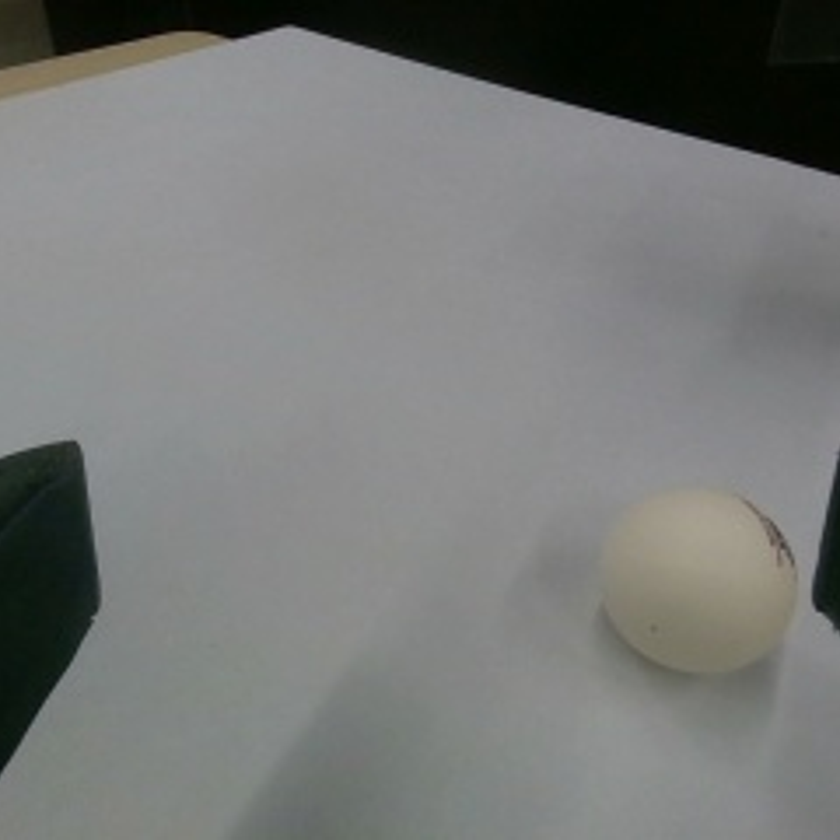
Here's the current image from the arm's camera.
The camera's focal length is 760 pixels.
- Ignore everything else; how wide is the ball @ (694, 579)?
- 3.8 cm.
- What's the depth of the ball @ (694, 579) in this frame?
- 15.1 cm.
